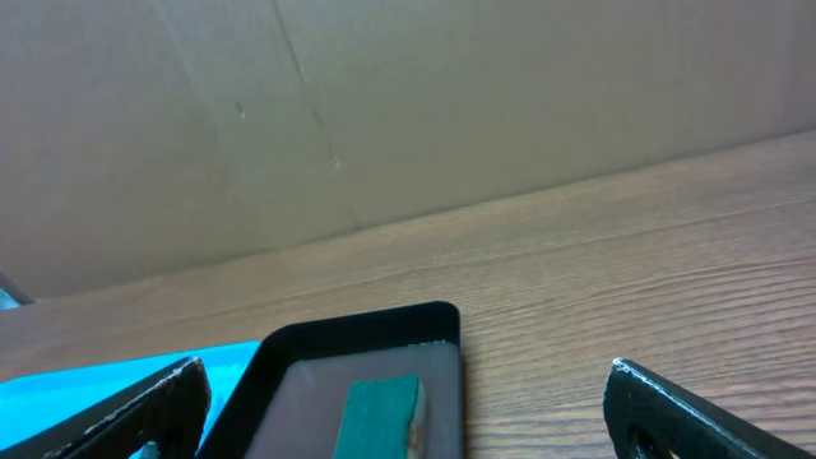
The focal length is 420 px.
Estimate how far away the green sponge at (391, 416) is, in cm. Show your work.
Real size ≈ 5.9 cm
Endpoints: (343, 416), (425, 416)
Size in pixels = 425 - 343 = 82 px
Distance = focal length × real size / size in pixels = 420 × 5.9 / 82 = 30.2 cm
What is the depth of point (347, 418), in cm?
29.3
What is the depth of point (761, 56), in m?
0.50
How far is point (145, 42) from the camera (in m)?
0.55
